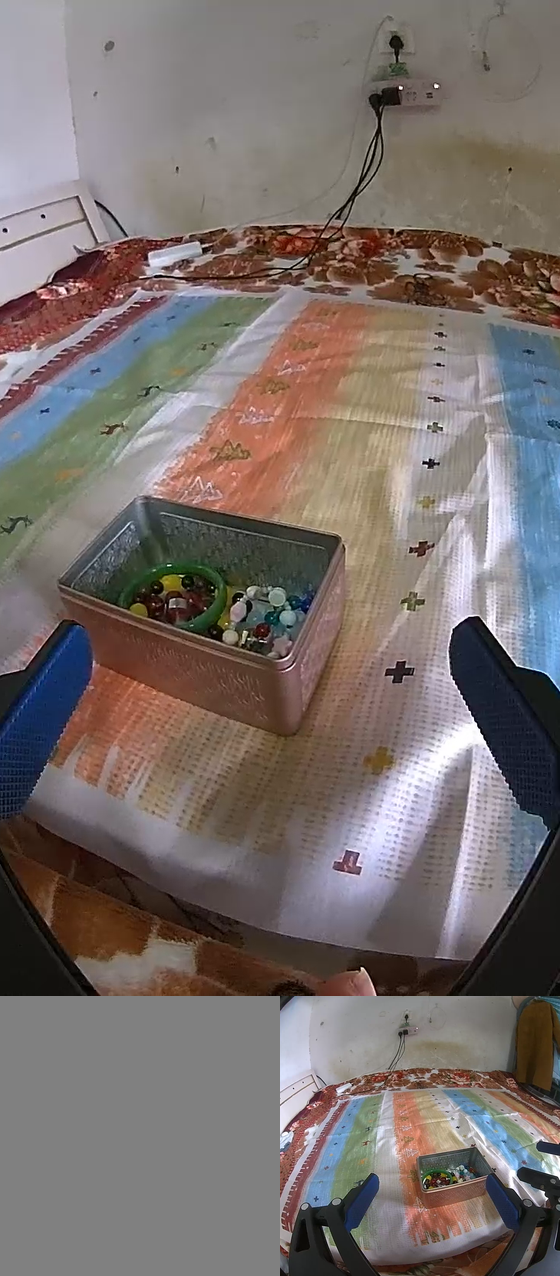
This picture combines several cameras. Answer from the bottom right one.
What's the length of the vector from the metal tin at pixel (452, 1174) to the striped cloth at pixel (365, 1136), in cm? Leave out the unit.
32.6
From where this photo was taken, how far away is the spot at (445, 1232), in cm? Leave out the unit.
19.2
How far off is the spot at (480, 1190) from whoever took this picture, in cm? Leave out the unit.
23.3
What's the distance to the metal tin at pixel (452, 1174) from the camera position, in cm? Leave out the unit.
29.6
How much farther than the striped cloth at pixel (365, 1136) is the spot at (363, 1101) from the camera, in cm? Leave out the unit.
27.9
